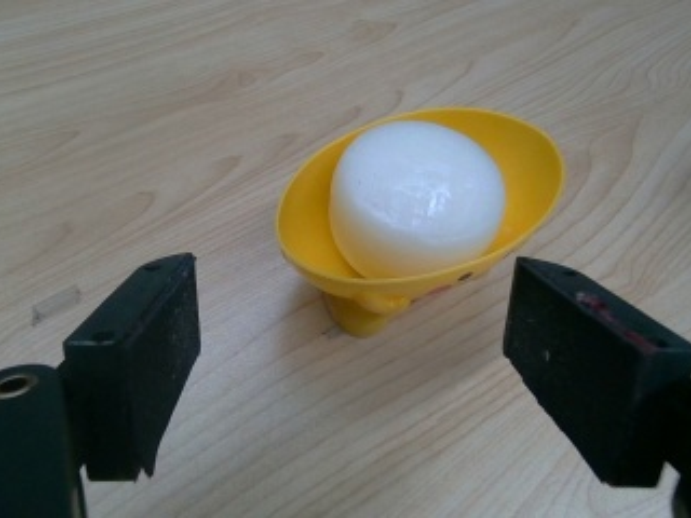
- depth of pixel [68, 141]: 0.25m.
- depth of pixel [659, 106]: 0.32m.
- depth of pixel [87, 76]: 0.28m.
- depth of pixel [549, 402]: 0.09m.
